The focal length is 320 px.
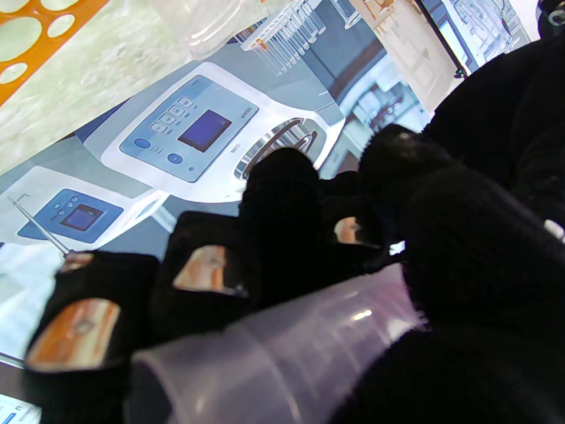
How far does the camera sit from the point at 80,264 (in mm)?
69

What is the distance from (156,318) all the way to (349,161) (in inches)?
40.23

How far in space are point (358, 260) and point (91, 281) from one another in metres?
0.06

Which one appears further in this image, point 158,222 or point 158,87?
point 158,87

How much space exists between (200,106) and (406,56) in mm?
2119

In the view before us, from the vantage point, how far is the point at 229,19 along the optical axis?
0.52 m

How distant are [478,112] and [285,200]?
15.0cm

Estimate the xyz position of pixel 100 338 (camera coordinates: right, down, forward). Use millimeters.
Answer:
(-34, 24, 58)

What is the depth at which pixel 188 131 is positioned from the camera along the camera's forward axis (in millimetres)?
709

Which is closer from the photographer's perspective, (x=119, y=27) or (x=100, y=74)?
(x=119, y=27)

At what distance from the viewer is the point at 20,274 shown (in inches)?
18.15

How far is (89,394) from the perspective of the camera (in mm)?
54

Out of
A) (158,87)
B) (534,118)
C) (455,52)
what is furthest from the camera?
(455,52)

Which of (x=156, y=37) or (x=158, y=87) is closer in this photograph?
(x=156, y=37)

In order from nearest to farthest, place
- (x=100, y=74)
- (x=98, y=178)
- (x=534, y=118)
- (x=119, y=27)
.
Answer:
(x=534, y=118), (x=119, y=27), (x=100, y=74), (x=98, y=178)

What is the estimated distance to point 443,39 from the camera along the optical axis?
147.2 centimetres

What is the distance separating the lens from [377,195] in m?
0.08

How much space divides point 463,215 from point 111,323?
0.07 m

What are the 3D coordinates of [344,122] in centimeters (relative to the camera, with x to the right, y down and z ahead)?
(20.5, -29.9, 109.9)

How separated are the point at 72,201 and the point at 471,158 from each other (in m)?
0.58

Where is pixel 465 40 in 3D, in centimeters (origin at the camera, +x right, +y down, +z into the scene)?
(87.7, -82.7, 161.0)

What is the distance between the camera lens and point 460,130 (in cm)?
18.5

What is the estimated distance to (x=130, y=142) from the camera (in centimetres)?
62.2
